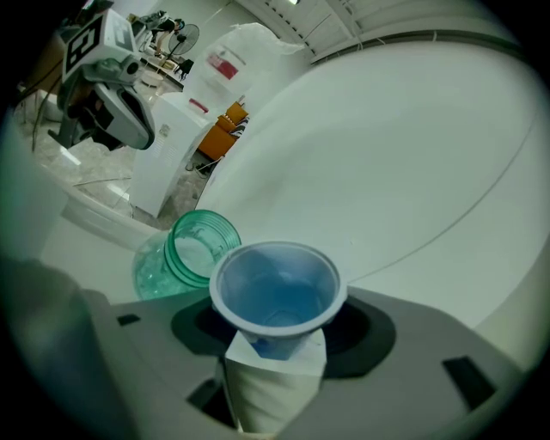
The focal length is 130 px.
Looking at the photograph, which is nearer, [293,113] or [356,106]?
[356,106]

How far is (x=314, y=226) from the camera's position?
0.606ft

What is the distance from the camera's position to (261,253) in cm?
10.8

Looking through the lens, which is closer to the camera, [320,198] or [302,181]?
[320,198]

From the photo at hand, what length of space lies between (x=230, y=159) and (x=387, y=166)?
1.099 meters

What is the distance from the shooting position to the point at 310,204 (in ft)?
0.684

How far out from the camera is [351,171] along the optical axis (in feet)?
0.597

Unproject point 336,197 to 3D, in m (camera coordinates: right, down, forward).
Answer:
(0.085, -0.029, 0.181)

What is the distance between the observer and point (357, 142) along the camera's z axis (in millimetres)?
198

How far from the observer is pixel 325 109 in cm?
35.0

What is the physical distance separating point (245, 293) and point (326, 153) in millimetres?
271

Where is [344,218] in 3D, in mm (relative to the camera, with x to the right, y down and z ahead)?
(85, 3, 158)

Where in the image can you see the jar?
(185, 253)

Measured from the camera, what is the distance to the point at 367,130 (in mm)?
194

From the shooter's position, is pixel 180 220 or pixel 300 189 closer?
pixel 180 220

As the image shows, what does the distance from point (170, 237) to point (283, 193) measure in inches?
8.68

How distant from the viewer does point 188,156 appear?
2.235ft

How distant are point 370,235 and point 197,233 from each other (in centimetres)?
17.9

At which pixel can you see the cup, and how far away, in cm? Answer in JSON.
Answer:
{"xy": [276, 288], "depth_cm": 11.0}
